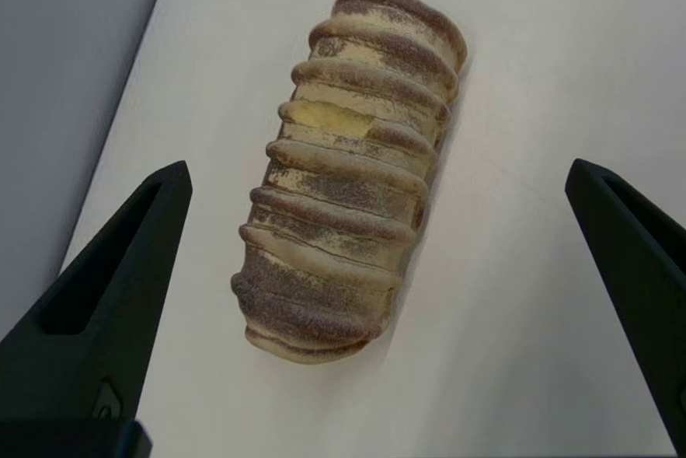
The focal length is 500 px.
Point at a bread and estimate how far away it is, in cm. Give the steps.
Pixel: (328, 232)
Opposite edges: (267, 150), (425, 203)
Size in pixels = √((425 − 267)² + (203 − 150)²) = 167 px
Real size ≈ 6.7 cm
Depth = focal length × real size ÷ size in pixels = 500 × 6.7 ÷ 167 = 20.1 cm
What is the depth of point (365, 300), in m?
0.19
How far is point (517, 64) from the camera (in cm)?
21.1
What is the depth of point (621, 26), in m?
0.20
